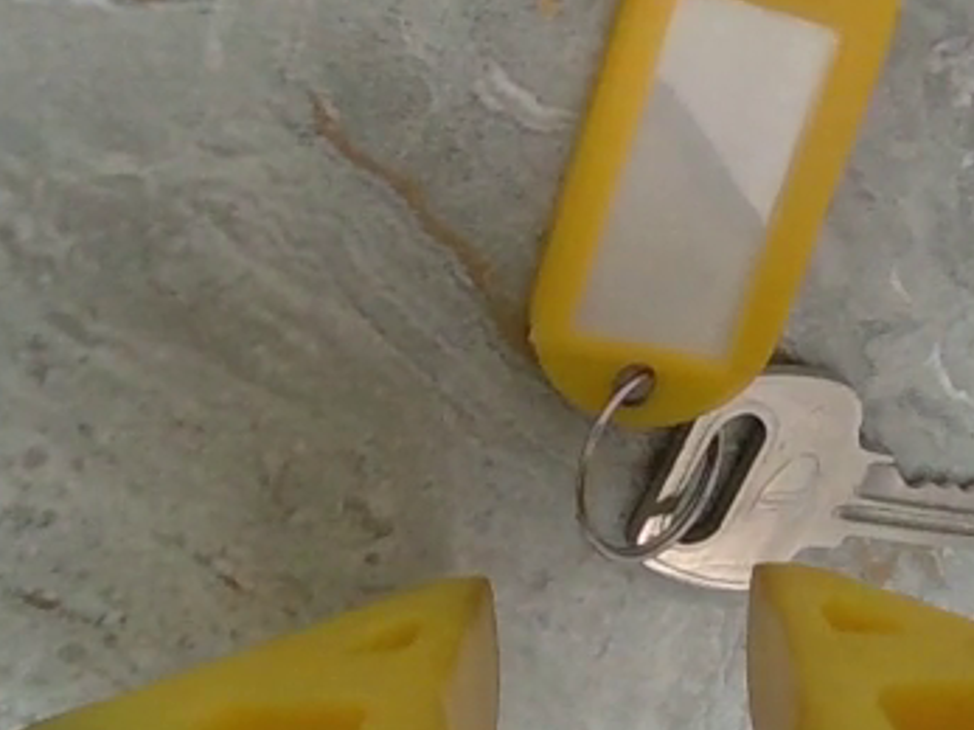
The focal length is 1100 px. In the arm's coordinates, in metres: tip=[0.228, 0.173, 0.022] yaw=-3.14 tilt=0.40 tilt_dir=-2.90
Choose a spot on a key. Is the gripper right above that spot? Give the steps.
Key: pixel (806, 487)
Where the gripper would land: (577, 547)
Error right in the picture ≈ 0.024 m
Error up in the picture ≈ 0.001 m
Picture right, in the arm's axes = (cos(yaw), sin(yaw)) = (cos(-3.14), sin(-3.14)) = (-1.000, -0.002)
Picture up, in the arm's axes = (-sin(yaw), cos(yaw)) = (0.002, -1.000)
Move = error right × picture right + error up × picture up = 0.024 × (-1.000, -0.002) + 0.001 × (0.002, -1.000) = (-0.024, -0.001) m
New position = tip + move = (0.228, 0.173) + (-0.024, -0.001) = (0.204, 0.172) m
Length of the move = √((-0.024)² + (-0.001)²) = 0.024 m
Lined up (within 0.02 m)? 0.024 ≥ 0.02, so no
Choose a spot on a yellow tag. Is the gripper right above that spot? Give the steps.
Yellow tag: pixel (756, 23)
Where the gripper would land: (577, 547)
Error right in the picture ≈ 0.014 m
Error up in the picture ≈ 0.049 m
Picture right, in the arm's axes = (cos(yaw), sin(yaw)) = (cos(-3.14), sin(-3.14)) = (-1.000, -0.002)
Picture up, in the arm's axes = (-sin(yaw), cos(yaw)) = (0.002, -1.000)
Move = error right × picture right + error up × picture up = 0.014 × (-1.000, -0.002) + 0.049 × (0.002, -1.000) = (-0.014, -0.049) m
New position = tip + move = (0.228, 0.173) + (-0.014, -0.049) = (0.214, 0.124) m
Length of the move = √((-0.014)² + (-0.049)²) = 0.051 m
Lined up (within 0.02 m)? 0.051 ≥ 0.02, so no
